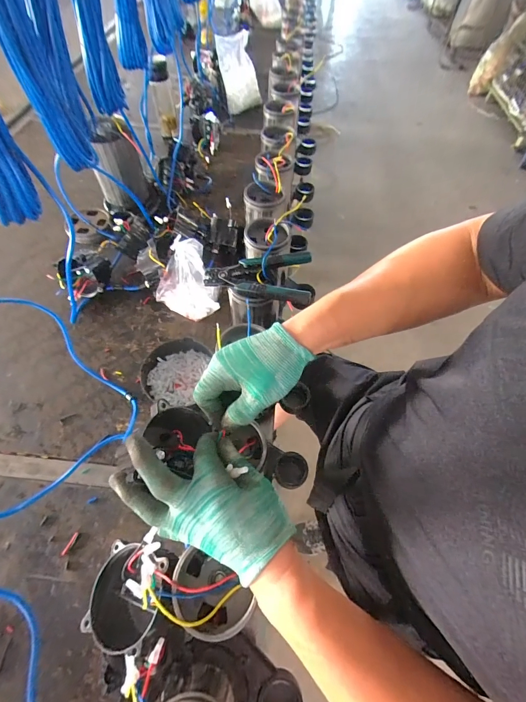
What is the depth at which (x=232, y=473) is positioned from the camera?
30.6cm

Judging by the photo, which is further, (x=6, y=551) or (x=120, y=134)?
(x=120, y=134)

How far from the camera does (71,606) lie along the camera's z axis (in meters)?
0.452

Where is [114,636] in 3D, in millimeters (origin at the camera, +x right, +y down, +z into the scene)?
(-195, 374, 407)

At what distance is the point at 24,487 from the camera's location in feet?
1.716

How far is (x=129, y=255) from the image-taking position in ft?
2.509

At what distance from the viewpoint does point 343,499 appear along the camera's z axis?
1.274 ft

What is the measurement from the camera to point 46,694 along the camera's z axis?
404mm

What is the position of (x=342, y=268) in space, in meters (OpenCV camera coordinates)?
(0.498, -0.517, 1.950)

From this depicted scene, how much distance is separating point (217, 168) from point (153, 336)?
2.181 ft

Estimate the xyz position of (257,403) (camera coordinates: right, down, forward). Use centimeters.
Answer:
(-0.6, 5.2, 31.1)

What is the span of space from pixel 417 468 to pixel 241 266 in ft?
1.306

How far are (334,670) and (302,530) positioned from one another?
1004 millimetres

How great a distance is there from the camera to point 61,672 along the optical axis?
0.417 metres

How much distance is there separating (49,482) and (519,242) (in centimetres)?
72.2

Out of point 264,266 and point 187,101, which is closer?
point 264,266

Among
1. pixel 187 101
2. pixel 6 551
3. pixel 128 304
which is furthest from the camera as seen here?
pixel 187 101

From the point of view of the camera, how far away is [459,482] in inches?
8.76

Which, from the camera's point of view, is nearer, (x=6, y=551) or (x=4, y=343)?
(x=6, y=551)

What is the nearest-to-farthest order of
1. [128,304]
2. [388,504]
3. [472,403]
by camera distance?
1. [472,403]
2. [388,504]
3. [128,304]

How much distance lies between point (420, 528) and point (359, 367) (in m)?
0.415

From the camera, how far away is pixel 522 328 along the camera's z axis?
0.206 m

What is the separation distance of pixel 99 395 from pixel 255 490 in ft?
1.451
